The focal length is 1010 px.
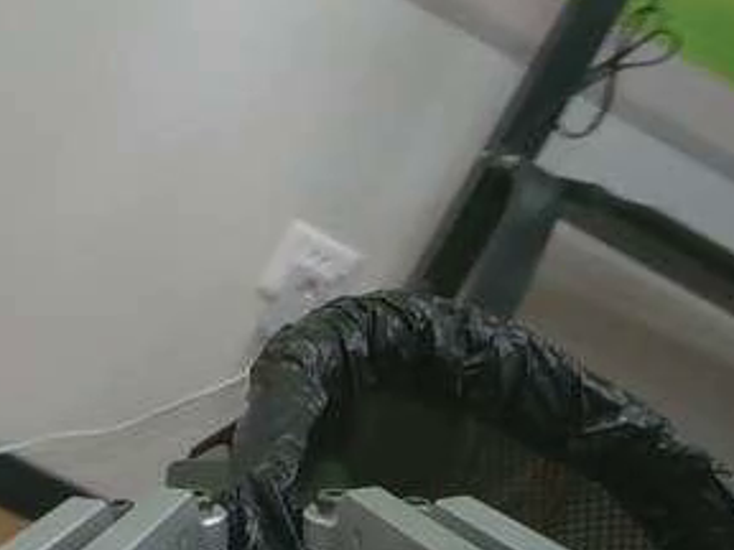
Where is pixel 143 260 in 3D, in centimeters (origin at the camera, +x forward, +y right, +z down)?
(104.8, -23.7, -1.4)

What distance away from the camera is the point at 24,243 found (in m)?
1.02

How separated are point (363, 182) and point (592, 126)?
23.3cm

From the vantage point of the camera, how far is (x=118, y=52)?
1.01m

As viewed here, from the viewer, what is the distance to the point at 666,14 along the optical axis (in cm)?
110.1

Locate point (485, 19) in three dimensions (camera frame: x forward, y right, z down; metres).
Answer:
(1.068, 0.120, -0.266)

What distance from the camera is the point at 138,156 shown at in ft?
3.38

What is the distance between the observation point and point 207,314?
1.07 meters

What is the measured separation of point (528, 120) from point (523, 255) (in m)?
0.17

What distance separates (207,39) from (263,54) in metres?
0.06

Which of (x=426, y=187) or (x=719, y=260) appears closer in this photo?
(x=719, y=260)

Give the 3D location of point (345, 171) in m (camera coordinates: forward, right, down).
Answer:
(1.069, -0.025, -0.109)

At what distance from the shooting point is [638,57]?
1.10m

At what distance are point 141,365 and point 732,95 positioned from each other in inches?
27.17

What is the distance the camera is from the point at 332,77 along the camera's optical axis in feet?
3.45

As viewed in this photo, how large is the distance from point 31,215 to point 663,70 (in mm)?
683

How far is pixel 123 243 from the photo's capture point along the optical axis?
1041mm

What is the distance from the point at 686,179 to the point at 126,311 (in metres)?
0.61

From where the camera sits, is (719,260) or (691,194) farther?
(691,194)

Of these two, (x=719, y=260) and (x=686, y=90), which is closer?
(x=719, y=260)

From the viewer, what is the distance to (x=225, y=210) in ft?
3.46
